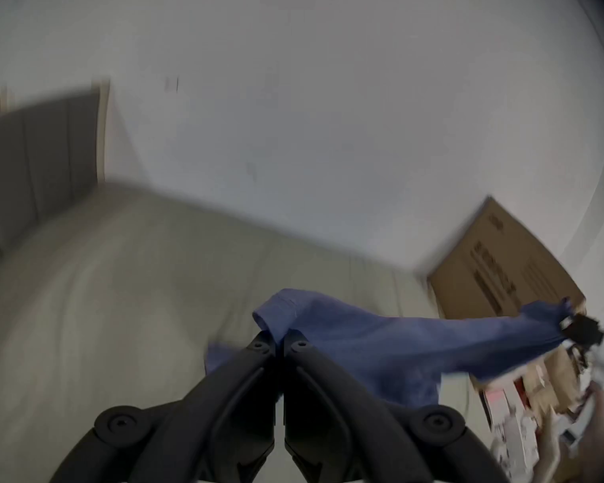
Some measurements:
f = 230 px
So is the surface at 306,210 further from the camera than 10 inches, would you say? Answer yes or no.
yes
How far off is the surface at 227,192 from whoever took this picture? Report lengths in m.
0.738
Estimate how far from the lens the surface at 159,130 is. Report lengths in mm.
584
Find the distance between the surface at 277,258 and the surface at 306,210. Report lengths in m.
0.234
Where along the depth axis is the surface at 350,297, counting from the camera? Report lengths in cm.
63.9
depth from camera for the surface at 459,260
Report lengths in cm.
83.5
